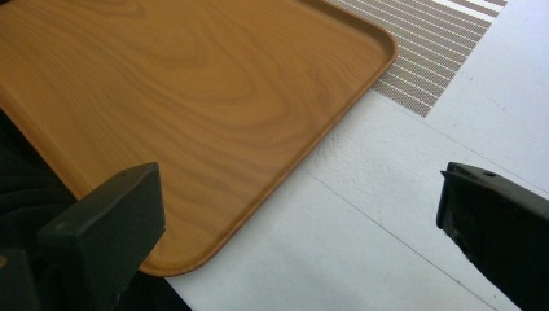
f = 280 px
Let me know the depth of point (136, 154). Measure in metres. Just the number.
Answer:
0.200
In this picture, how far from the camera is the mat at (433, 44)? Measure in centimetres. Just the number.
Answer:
25.9
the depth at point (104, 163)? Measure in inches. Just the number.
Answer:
7.7
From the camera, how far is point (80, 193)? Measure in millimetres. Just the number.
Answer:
181
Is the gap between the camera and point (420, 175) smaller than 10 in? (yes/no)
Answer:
yes
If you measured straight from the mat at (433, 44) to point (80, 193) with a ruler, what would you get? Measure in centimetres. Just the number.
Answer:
31.0
